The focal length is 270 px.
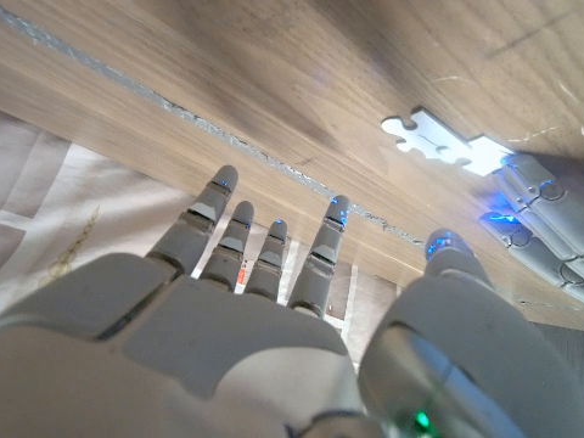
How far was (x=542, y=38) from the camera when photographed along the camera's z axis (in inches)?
4.04

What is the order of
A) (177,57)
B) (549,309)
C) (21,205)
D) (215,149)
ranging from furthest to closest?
(549,309) > (21,205) > (215,149) > (177,57)

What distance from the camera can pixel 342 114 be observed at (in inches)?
6.83

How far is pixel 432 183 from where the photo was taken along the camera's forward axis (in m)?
0.211

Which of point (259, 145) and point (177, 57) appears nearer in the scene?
point (177, 57)

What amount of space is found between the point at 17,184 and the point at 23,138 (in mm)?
61

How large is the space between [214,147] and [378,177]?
159 millimetres

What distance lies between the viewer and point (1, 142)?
378mm

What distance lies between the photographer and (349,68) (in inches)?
5.53

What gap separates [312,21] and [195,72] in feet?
0.297

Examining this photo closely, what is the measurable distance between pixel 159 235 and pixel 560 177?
0.466m

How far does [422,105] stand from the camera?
0.147 metres

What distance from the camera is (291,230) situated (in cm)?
48.4

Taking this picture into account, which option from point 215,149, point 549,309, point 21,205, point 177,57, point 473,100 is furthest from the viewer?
point 549,309

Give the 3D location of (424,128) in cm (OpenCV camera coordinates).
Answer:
(7.7, -4.8, 15.9)

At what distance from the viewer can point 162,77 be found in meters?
0.195

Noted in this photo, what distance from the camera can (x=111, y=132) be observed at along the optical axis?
0.317 m

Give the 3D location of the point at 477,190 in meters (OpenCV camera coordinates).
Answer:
(0.138, -0.019, 0.202)

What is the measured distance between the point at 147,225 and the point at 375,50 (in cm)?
41.8

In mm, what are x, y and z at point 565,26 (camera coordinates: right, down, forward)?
(96, -62, 97)

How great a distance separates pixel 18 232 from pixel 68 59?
0.298m

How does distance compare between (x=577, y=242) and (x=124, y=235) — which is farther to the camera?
(x=124, y=235)

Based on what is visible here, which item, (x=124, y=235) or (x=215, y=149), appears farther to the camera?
(x=124, y=235)
